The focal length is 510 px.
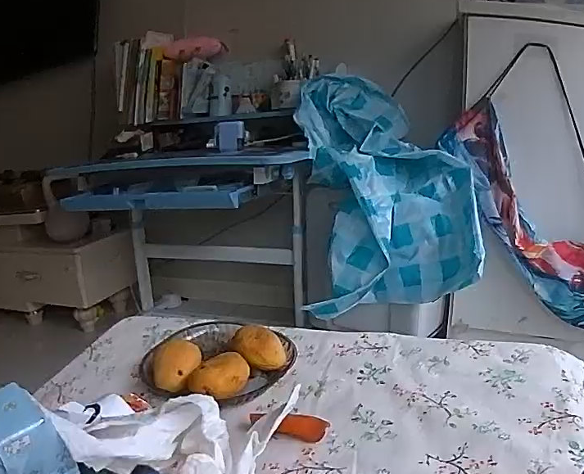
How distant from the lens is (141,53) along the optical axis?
1511mm

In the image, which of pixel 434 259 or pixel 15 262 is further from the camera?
pixel 15 262

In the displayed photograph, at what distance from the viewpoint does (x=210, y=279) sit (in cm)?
172.0

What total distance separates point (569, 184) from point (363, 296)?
61.1 centimetres

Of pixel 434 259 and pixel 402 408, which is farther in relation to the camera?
pixel 434 259

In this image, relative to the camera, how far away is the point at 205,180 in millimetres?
1222

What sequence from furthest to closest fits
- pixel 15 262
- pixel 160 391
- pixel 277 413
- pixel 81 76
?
pixel 81 76, pixel 15 262, pixel 160 391, pixel 277 413

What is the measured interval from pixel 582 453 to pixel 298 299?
3.885ft

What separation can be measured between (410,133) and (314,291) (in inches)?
21.37

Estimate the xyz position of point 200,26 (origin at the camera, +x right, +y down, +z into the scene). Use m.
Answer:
(-0.332, -0.731, 1.623)

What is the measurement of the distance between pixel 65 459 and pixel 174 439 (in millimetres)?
68

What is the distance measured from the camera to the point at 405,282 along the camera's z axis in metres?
1.187

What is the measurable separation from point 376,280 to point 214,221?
0.721 m

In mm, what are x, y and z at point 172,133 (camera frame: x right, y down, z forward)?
(-408, -356, 1662)

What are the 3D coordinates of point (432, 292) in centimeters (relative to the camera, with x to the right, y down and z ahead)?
(33.3, 13.0, 116.8)

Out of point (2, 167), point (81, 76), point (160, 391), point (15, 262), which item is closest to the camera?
point (160, 391)

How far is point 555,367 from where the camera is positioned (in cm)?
42.8

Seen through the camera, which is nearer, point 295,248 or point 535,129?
point 535,129

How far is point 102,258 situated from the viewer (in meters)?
1.605

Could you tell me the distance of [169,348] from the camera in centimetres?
45.6

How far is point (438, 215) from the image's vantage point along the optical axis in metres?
1.162

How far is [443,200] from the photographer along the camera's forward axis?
117.2cm

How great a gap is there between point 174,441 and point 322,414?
16.5 centimetres
